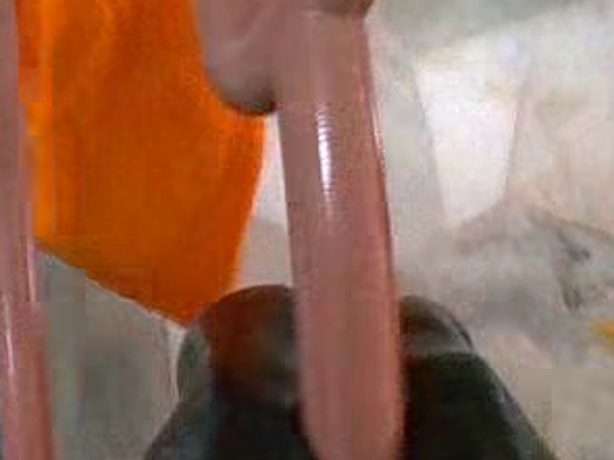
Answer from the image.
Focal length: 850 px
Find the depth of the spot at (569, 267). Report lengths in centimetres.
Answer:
About 86.2 centimeters
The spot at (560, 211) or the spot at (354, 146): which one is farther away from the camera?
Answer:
The spot at (560, 211)
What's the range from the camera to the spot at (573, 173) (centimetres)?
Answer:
About 88.3 centimeters
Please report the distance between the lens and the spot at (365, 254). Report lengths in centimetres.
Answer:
About 6.5 centimeters
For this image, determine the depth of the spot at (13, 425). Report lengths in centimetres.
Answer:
About 14.1 centimeters
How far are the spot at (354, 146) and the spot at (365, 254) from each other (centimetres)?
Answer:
About 0.8 centimeters
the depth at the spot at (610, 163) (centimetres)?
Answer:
About 89.8 centimeters
